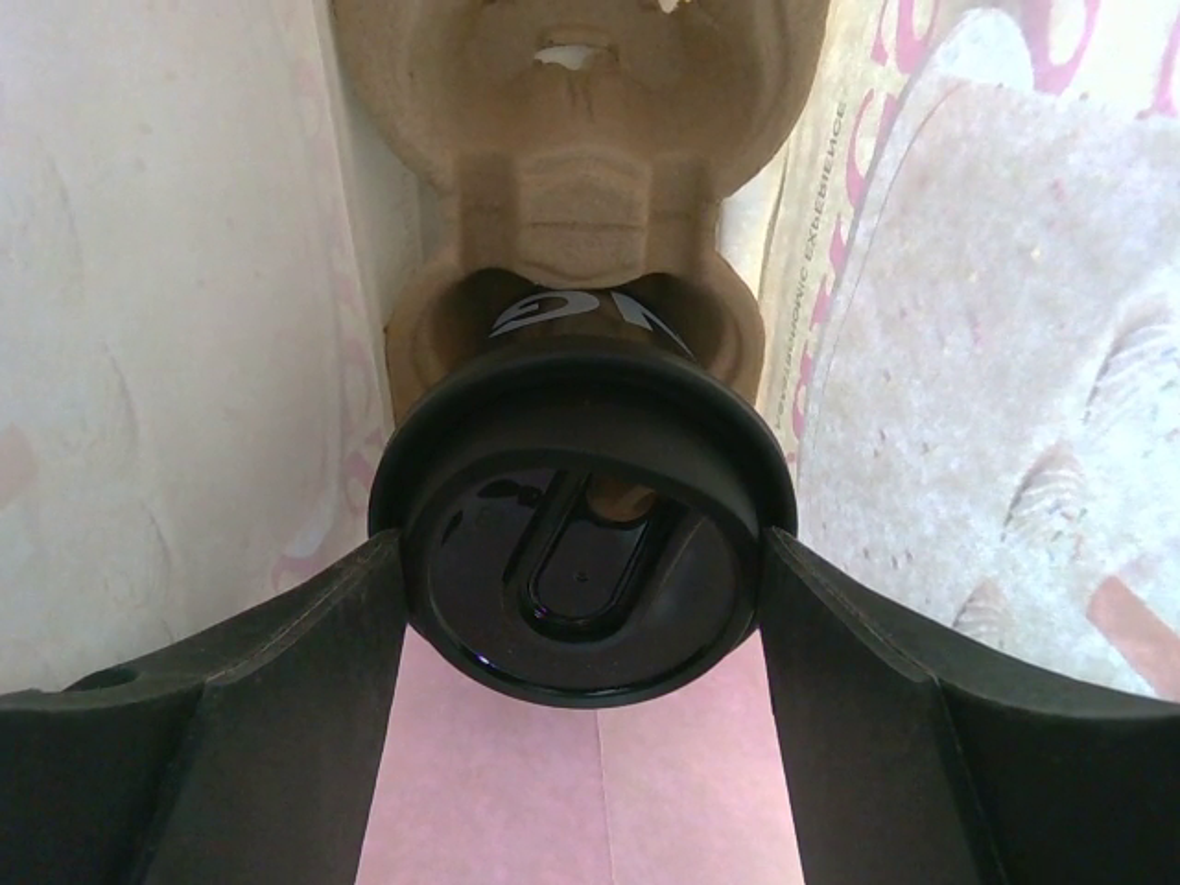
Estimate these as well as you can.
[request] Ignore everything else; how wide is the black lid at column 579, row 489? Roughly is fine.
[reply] 7 cm
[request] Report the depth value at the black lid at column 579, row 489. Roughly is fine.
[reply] 13 cm
